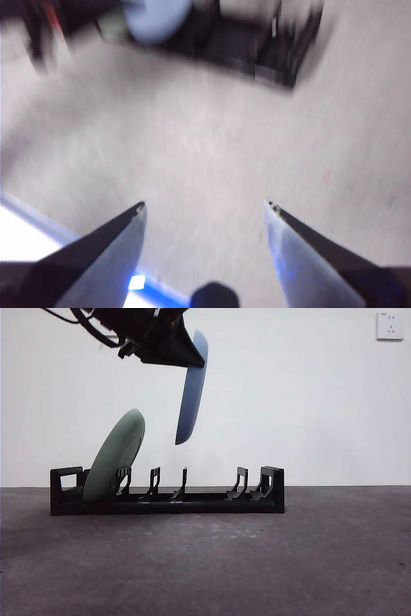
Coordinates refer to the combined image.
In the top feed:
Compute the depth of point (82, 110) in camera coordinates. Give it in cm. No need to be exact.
Around 54 centimeters

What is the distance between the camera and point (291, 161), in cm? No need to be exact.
Around 45 centimeters

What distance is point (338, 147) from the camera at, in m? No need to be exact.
Around 0.44 meters

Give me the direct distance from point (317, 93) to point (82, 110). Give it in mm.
Around 415 millimeters

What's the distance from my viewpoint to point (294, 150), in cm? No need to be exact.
Around 45 centimeters

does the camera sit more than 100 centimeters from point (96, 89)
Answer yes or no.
No

